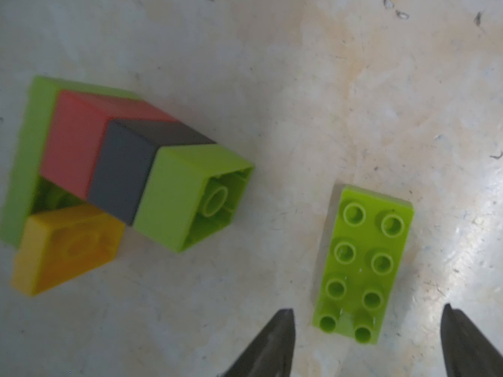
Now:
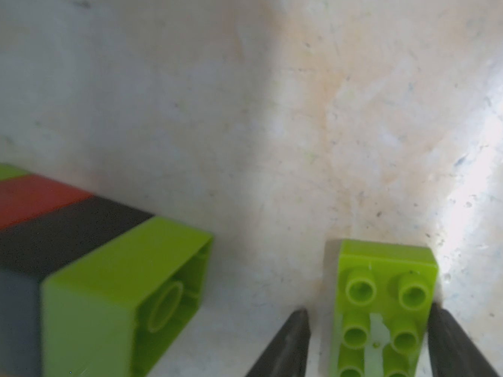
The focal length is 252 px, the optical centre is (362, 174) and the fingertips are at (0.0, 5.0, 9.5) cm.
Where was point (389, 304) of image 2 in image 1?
[374, 231]
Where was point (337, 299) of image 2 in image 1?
[336, 224]
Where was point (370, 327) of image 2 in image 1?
[357, 248]
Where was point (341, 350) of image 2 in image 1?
[332, 264]
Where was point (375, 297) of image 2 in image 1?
[364, 222]
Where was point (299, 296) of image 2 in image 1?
[306, 227]
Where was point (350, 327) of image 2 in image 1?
[342, 244]
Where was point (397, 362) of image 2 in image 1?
[374, 284]
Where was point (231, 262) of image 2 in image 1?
[262, 190]
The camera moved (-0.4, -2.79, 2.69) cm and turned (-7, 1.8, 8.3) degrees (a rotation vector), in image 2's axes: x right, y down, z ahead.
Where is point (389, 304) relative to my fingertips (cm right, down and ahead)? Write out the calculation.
Same point in image 1: (374, 231)
Lens distortion: small
Corrected for the turn = (374, 231) rotated by (7, -1.8, -8.3) degrees = (372, 198)
Shift in y = 198 - 304 = -106 px
Pixels from centre = 198 - 174 = 24 px
Depth = (focal length * move down - pixels from centre * move ahead) / shift = (252 * (-2.79) - 24 * 2.69) / (-106) = (-703.08 - 64.56) / (-106) = -767.64 / (-106) = 7.2 cm
Right of the camera ~ 0.8 cm
Down from the camera ~ 3.5 cm
Offset = (right, down, depth) - fingertips = (0.8, 3.5, 7.2) - (0.0, 5.0, 9.5) = (0.8, -1.5, -2.3) cm
Would the fingertips close on that exact spot? no
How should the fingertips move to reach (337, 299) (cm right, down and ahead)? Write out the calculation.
Same point in image 1: (336, 224)
Lens distortion: small
Corrected for the turn = (336, 224) rotated by (7, -1.8, -8.3) degrees = (334, 197)
Shift in y = 197 - 299 = -102 px
Pixels from centre = 197 - 174 = 23 px
Depth = (focal length * move down - pixels from centre * move ahead) / shift = (252 * (-2.79) - 23 * 2.69) / (-102) = (-703.08 - 61.87) / (-102) = -764.95 / (-102) = 7.5 cm
Right of the camera ~ -0.7 cm
Down from the camera ~ 3.5 cm
Offset = (right, down, depth) - fingertips = (-0.7, 3.5, 7.5) - (0.0, 5.0, 9.5) = (-0.7, -1.5, -2.0) cm
Would the fingertips close on that exact spot? no
